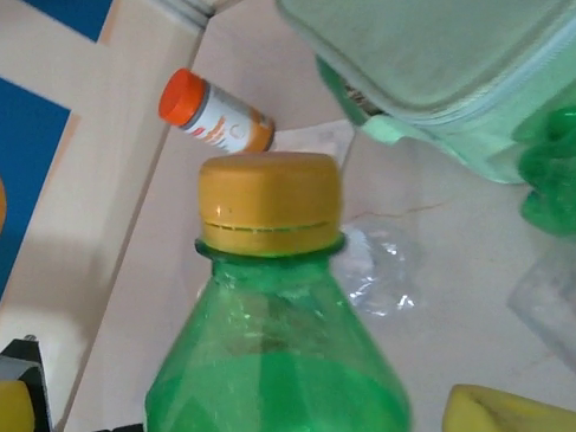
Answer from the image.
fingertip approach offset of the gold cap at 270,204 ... 0.4 in
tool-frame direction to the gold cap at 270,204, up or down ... up
